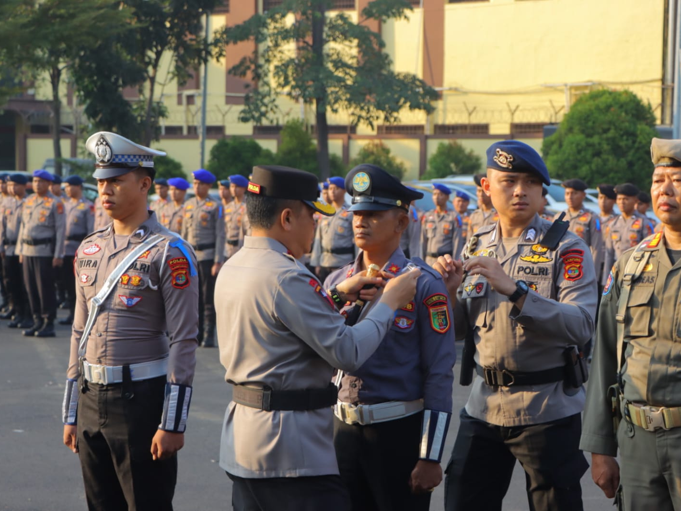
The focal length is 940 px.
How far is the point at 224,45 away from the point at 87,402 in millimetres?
24177

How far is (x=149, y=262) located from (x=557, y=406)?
6.23 ft

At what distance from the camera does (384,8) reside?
2767cm

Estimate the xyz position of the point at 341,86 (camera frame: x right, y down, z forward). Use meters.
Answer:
(0.03, -5.01, 27.91)

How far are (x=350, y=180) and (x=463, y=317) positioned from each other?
2.76 ft

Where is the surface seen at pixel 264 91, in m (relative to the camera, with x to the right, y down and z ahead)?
(-2.33, -5.06, 29.14)

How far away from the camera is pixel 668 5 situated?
32.5m

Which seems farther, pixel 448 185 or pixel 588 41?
pixel 588 41

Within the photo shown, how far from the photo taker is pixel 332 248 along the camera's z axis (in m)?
13.4

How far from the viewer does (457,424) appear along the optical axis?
757 cm

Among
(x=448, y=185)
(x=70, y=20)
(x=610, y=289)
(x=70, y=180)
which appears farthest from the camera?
(x=448, y=185)

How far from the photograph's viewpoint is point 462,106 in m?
35.8

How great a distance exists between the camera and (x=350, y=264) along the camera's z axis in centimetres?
424

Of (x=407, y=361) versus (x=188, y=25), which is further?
(x=188, y=25)

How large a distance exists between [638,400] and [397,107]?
25.1 meters

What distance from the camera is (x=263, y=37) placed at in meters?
28.6

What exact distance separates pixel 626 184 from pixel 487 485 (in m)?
9.53

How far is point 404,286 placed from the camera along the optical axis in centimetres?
343

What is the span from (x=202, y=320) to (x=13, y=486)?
19.7 ft

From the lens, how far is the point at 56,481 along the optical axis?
614cm

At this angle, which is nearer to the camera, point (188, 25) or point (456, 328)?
point (456, 328)

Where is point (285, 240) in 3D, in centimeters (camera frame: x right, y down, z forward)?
(-20, -5, 342)

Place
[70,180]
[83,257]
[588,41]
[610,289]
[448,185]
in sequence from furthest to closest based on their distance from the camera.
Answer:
[588,41] > [448,185] > [70,180] > [83,257] > [610,289]
